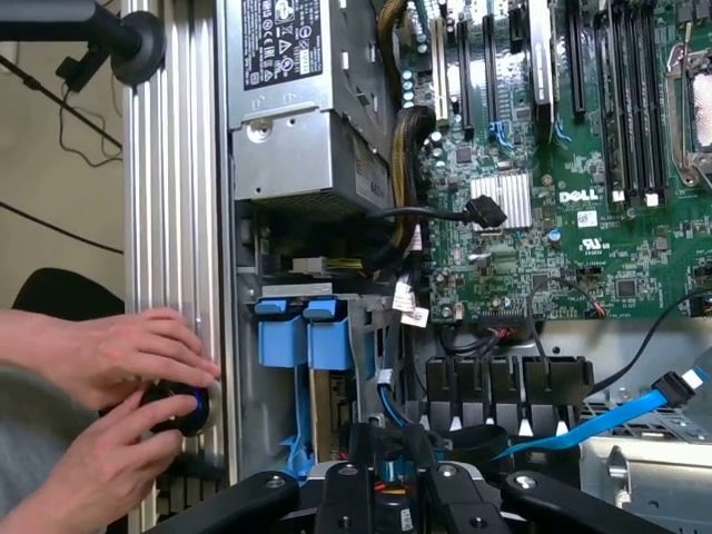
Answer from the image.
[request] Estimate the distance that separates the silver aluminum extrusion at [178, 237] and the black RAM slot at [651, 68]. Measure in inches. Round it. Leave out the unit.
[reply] 18
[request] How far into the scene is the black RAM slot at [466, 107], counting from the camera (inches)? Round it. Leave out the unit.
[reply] 14
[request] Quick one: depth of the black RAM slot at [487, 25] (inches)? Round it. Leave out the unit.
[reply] 14
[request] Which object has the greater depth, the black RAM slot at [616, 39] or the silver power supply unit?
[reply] black RAM slot
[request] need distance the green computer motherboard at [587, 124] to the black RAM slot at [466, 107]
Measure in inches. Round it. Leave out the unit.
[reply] 4
